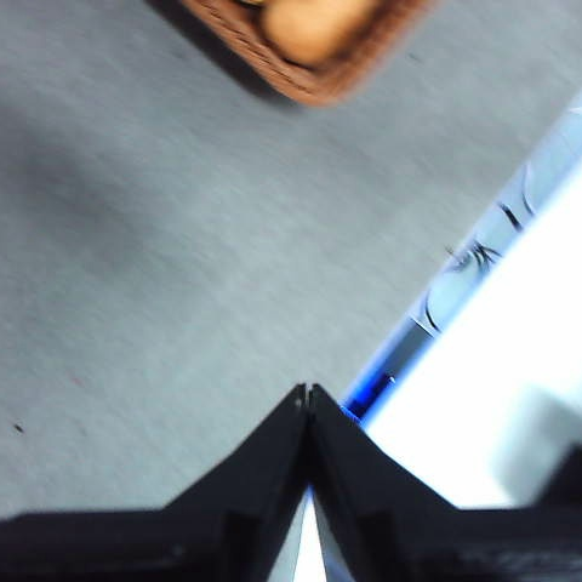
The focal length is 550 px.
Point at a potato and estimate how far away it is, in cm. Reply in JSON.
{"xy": [307, 30], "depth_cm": 36.7}
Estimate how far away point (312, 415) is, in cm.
11.2
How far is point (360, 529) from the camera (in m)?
0.07
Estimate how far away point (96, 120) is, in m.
0.39
